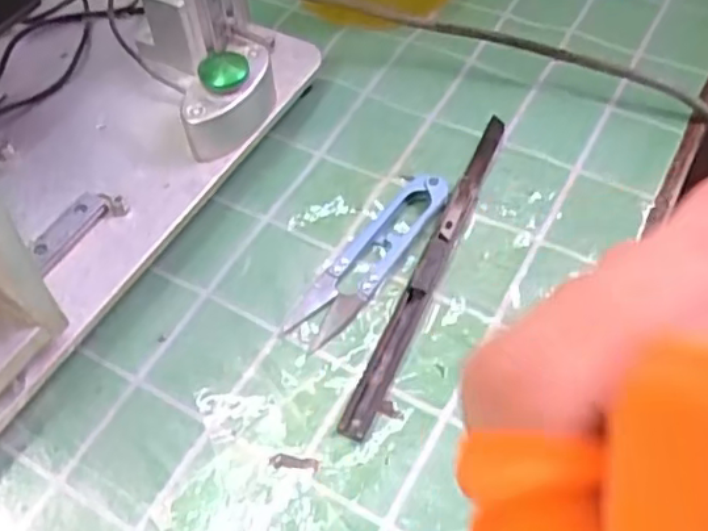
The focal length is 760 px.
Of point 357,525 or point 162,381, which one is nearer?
point 357,525

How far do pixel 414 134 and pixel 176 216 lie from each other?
129mm

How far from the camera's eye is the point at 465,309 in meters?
0.32

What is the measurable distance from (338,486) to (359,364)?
5.1 centimetres

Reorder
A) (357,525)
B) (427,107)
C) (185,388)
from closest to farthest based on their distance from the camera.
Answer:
(357,525), (185,388), (427,107)

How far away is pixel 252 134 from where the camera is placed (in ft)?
1.16

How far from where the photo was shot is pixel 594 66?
15.10 inches

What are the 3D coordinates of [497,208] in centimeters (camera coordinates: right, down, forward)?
(6.7, -2.7, 35.4)

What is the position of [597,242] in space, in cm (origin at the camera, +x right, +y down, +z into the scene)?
(10.8, -1.0, 34.1)

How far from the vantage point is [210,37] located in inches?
15.09

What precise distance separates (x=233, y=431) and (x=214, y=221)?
107 millimetres

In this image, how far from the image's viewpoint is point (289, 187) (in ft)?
1.20

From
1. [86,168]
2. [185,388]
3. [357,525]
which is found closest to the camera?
[357,525]

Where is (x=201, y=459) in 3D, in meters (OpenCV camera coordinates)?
(-0.058, 0.074, 0.288)

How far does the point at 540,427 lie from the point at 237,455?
209 millimetres

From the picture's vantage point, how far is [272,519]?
274 mm

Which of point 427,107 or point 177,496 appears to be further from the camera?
point 427,107

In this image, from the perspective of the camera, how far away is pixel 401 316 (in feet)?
1.05

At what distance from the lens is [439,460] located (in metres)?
0.28

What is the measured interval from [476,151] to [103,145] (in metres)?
0.18

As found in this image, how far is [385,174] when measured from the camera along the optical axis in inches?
14.46
